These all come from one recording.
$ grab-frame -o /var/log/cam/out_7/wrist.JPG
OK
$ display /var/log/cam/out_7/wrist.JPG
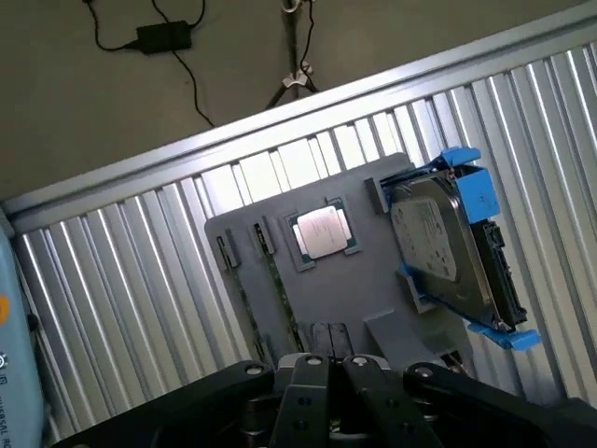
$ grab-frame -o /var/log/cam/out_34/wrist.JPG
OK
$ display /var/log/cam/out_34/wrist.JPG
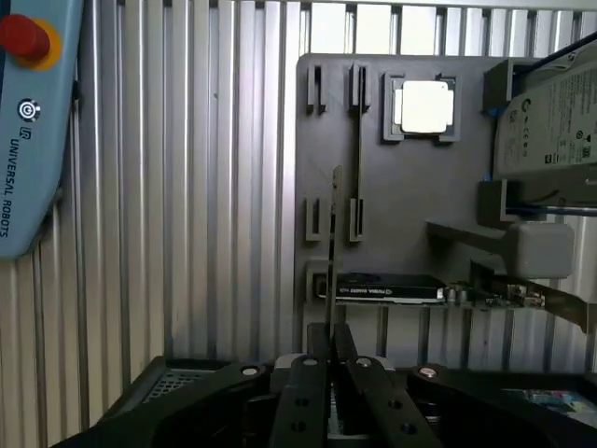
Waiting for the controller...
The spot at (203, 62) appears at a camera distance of 13 inches.
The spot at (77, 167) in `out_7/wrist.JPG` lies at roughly 48 inches from the camera.
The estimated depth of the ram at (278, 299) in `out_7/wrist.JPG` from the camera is 14 inches.
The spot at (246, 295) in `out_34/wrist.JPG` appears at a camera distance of 13 inches.
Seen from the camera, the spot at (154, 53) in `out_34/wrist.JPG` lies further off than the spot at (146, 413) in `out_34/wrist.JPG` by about 9 inches.
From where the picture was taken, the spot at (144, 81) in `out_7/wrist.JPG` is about 48 inches away.
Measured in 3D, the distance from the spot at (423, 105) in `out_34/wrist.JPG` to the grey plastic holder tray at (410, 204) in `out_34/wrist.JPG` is 3 inches.
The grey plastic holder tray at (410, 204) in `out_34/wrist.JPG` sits 13 inches from the camera.
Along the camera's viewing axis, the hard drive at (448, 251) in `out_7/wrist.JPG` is 9 inches out.
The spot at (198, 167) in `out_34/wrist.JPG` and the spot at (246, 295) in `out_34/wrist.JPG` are 5 inches apart.
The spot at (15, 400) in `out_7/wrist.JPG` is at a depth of 13 inches.
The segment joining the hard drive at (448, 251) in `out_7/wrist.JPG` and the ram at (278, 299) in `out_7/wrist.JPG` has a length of 7 inches.
